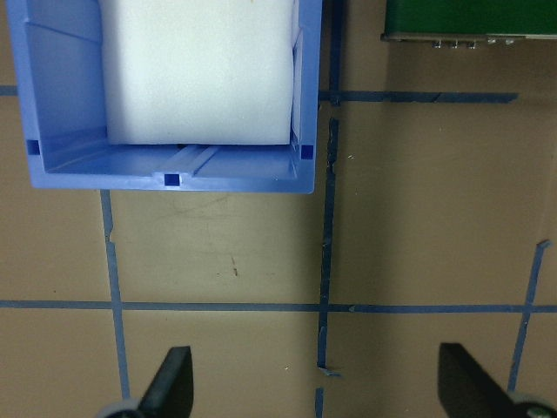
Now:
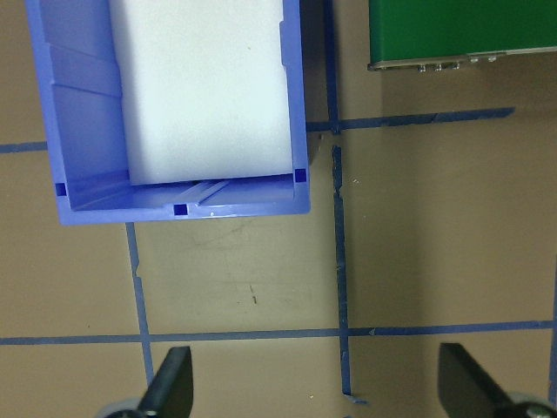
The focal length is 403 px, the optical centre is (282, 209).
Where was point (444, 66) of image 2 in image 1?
[459, 44]
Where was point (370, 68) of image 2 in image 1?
[384, 38]
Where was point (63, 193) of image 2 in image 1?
[36, 152]
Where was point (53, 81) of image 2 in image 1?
[27, 19]
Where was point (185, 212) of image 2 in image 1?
[177, 183]
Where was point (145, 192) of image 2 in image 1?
[125, 153]
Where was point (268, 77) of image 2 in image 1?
[270, 36]
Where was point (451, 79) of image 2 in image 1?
[460, 58]
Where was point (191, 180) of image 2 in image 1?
[177, 144]
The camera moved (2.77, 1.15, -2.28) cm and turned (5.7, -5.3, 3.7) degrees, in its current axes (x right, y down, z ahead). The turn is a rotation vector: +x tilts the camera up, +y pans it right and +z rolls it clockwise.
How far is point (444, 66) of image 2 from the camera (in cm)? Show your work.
Match in image 1: (459, 44)
Lens distortion: small
Without the rotation = (459, 44) rotated by (-5.7, 5.3, -3.7) degrees = (488, 71)
Parallax in x = 488 - 444 = 44 px
Pixels from centre = 488 - 282 = 206 px
Depth = (focal length × move right - pixels from centre × move ahead) / parallax = (403 × 2.77 - 206 × (-2.28)) / 44 = (1116.31 - (-469.68)) / 44 = 1585.99 / 44 = 36.0 cm
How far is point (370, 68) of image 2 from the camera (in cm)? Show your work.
Match in image 1: (384, 38)
Lens distortion: small
Without the rotation = (384, 38) rotated by (-5.7, 5.3, -3.7) degrees = (410, 72)
Parallax in x = 410 - 370 = 40 px
Pixels from centre = 410 - 282 = 128 px
Depth = (focal length × move right - pixels from centre × move ahead) / parallax = (403 × 2.77 - 128 × (-2.28)) / 40 = (1116.31 - (-291.84)) / 40 = 1408.15 / 40 = 35.2 cm
